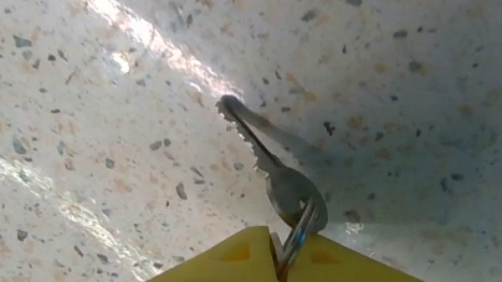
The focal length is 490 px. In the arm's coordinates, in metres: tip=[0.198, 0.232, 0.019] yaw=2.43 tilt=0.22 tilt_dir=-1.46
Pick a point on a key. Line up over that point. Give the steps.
Key: pixel (291, 190)
Where the gripper would land: (292, 224)
Offset right in the picture ~ 0.001 m
Offset up in the picture ~ 0.010 m
Picture right, in the arm's axes = (cos(yaw), sin(yaw)) = (cos(2.43), sin(2.43)) = (-0.757, 0.653)
Picture up, in the arm's axes = (-sin(yaw), cos(yaw)) = (-0.653, -0.757)
Move = offset right * picture right + offset up * picture up = 0.001 * (-0.757, 0.653) + 0.010 * (-0.653, -0.757) = (-0.007, -0.007) m
New position = tip + move = (0.198, 0.232) + (-0.007, -0.007) = (0.191, 0.225) m
Length of the move = sqrt((-0.007)**2 + (-0.007)**2) = 0.010 m
Lined up to begin with (within 0.02 m)? 0.010 < 0.02, so yes
